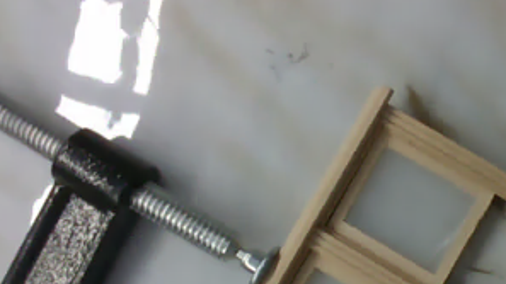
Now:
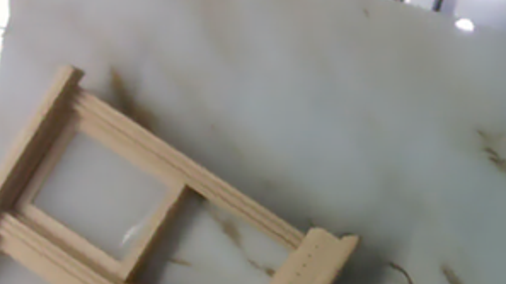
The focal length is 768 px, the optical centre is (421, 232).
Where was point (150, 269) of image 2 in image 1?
[454, 279]
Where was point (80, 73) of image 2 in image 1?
[391, 93]
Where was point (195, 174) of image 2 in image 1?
[505, 183]
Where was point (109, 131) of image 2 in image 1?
[419, 147]
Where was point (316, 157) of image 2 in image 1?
out of view
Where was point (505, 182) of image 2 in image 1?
out of view
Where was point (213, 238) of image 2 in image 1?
out of view
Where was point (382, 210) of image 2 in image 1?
out of view
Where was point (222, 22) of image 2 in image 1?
out of view
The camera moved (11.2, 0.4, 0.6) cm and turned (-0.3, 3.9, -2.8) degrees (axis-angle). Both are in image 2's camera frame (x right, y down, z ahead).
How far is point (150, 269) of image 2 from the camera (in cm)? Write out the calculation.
Match in image 1: (454, 279)
Lens distortion: small
With the camera's turn undone = (454, 279) rotated by (0.3, -3.9, 2.8) degrees = (399, 275)
Shift in x = 399 - 150 = 249 px
Pixels from centre = 399 - 421 = -22 px
Depth = (focal length * move right - pixels from centre * move ahead) / shift = (768 * 11.2 - (-22) * 0.6) / 249 = (8601.6 - (-13.2)) / 249 = 8614.8 / 249 = 34.6 cm
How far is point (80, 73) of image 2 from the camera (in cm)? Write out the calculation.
Match in image 1: (391, 93)
Lens distortion: small
With the camera's turn undone = (391, 93) rotated by (0.3, -3.9, 2.8) degrees = (345, 86)
Shift in x = 345 - 80 = 265 px
Pixels from centre = 345 - 421 = -76 px
Depth = (focal length * move right - pixels from centre * move ahead) / shift = (768 * 11.2 - (-76) * 0.6) / 265 = (8601.6 - (-45.6)) / 265 = 8647.2 / 265 = 32.6 cm
